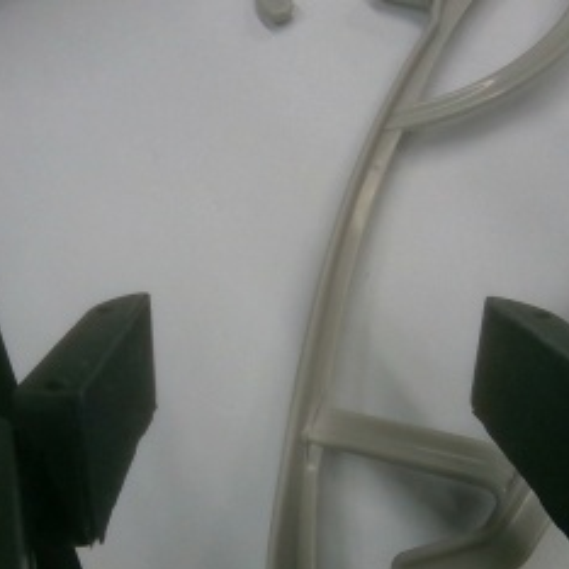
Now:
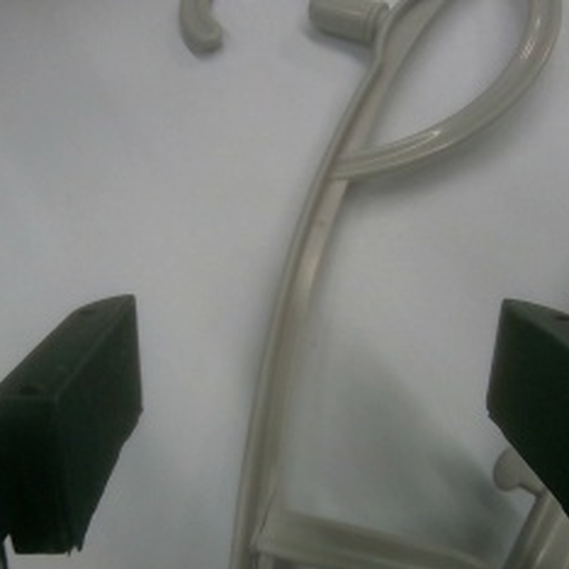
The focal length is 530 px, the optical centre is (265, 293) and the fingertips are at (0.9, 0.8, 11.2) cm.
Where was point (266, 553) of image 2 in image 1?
[316, 441]
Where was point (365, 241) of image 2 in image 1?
[418, 186]
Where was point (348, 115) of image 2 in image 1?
[405, 71]
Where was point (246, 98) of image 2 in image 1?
[313, 63]
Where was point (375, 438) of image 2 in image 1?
[410, 368]
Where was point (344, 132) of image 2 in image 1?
[399, 87]
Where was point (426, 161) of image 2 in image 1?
[478, 111]
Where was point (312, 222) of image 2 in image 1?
[368, 166]
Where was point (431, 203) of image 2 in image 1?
[481, 149]
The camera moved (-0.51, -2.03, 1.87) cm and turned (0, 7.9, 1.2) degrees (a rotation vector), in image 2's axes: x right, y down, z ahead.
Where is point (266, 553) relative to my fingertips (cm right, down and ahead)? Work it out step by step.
Same point in image 1: (316, 441)
Lens distortion: small
With the camera's turn undone = (316, 441) rotated by (0, -7.9, -1.2) degrees = (246, 440)
Parallax in y = 440 - 553 = -113 px
Pixels from centre = 440 - 293 = 147 px
Depth = (focal length * move down - pixels from centre * move ahead) / parallax = (530 * (-2.03) - 147 * 1.87) / (-113) = (-1075.9 - 274.89) / (-113) = -1350.79 / (-113) = 12.0 cm
Right of the camera = (x - centre x) * depth / focal length = (266 - 265) * 12.0 / 530 = 0.0 cm
Down from the camera = (y - centre y) * depth / focal length = (553 - 293) * 12.0 / 530 = 5.9 cm
From the fingertips = (right, down, depth) - fingertips = (0.0, 5.9, 12.0) - (0.9, 0.8, 11.2) = (-0.9, 5.1, 0.8) cm
If I closed now, would that point be between the fingertips? no
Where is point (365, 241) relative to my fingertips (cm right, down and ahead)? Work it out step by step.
Same point in image 1: (418, 186)
Lens distortion: small
With the camera's turn undone = (418, 186) rotated by (0, -7.9, -1.2) degrees = (339, 187)
Parallax in y = 187 - 241 = -54 px
Pixels from centre = 187 - 293 = -106 px
Depth = (focal length * move down - pixels from centre * move ahead) / parallax = (530 * (-2.03) - (-106) * 1.87) / (-54) = (-1075.9 - (-198.22)) / (-54) = -877.68 / (-54) = 16.3 cm
Right of the camera = (x - centre x) * depth / focal length = (365 - 265) * 16.3 / 530 = 3.1 cm
Down from the camera = (y - centre y) * depth / focal length = (241 - 293) * 16.3 / 530 = -1.6 cm
From the fingertips = (right, down, depth) - fingertips = (3.1, -1.6, 16.3) - (0.9, 0.8, 11.2) = (2.2, -2.4, 5.1) cm
If I closed now, would that point be between the fingertips? no
